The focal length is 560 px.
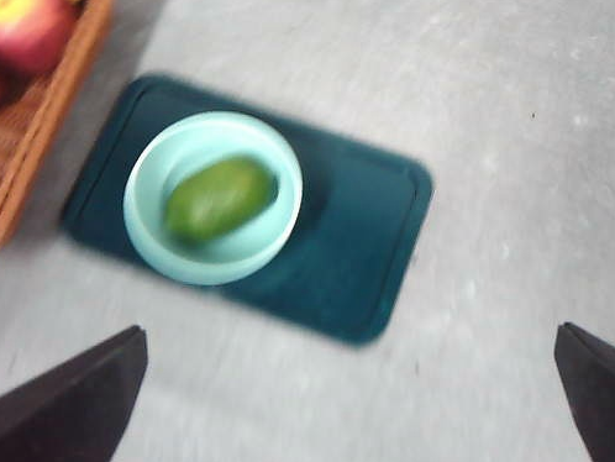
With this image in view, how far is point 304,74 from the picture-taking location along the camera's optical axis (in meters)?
0.48

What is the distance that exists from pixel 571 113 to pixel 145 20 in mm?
384

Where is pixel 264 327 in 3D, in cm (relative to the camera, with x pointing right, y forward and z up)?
(-3.3, 43.8, -7.5)

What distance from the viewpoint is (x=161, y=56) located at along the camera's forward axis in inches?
19.27

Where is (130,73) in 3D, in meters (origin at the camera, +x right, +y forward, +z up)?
(-0.151, 0.486, 0.135)

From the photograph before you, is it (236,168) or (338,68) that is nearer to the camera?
(236,168)

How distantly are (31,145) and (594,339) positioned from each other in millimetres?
394

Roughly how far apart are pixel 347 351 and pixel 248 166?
0.16 m

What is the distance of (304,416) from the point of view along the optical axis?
42.4 centimetres

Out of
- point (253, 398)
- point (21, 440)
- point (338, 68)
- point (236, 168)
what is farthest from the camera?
point (338, 68)

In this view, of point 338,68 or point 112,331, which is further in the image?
point 338,68

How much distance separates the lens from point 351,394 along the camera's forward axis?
16.78 inches

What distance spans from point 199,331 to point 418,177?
0.21 metres

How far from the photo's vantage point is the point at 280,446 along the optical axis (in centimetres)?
42.0

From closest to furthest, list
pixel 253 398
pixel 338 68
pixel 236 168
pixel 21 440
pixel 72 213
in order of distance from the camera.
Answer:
pixel 21 440
pixel 236 168
pixel 253 398
pixel 72 213
pixel 338 68

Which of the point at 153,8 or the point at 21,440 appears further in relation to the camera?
the point at 153,8

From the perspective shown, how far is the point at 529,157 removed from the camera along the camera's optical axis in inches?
18.31

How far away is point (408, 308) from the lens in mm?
439

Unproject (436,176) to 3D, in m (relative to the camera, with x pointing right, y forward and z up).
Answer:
(0.109, 0.463, 0.047)

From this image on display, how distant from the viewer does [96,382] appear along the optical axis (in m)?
0.11

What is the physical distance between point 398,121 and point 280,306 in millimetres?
186

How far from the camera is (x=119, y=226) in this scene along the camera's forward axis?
1.488 ft

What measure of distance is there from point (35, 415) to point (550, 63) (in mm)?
505
